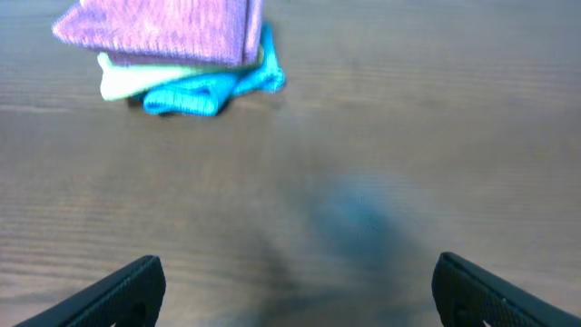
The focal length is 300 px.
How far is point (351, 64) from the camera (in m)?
0.349
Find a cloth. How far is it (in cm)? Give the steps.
Location: (191, 32)
Edge pixels: (54, 33), (259, 33)
Size in pixels = 259 - 54 = 205 px
Real size ≈ 17.0 cm
Distance from the camera = focal length × real size / size in pixels = 300 × 17.0 / 205 = 24.9 cm
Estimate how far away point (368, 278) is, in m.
0.204
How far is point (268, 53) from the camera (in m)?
0.334
